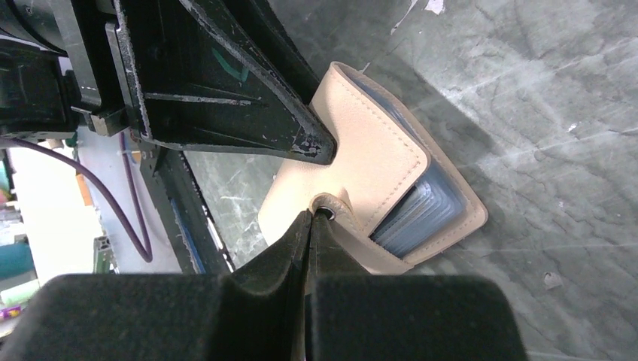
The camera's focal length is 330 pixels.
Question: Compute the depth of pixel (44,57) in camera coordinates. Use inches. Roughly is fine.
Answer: 13 in

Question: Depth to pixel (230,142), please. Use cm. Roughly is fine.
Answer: 15 cm

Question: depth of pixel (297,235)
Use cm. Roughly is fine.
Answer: 11 cm

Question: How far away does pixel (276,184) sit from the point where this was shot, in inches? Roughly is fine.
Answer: 7 in

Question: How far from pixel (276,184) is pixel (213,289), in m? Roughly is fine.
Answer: 0.15 m

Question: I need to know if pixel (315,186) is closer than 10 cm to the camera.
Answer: no

